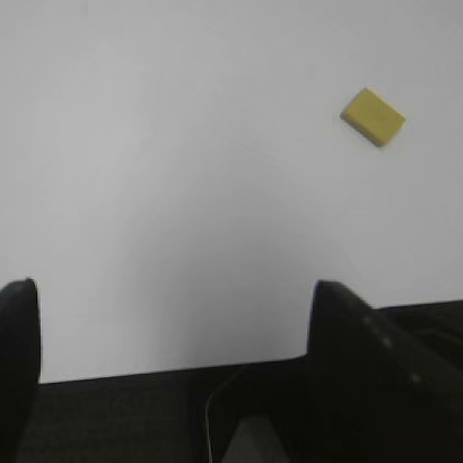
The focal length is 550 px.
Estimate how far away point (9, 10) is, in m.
0.370
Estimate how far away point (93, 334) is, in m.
0.323
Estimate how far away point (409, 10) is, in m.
0.366
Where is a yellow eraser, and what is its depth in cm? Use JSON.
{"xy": [367, 113], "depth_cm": 34.0}
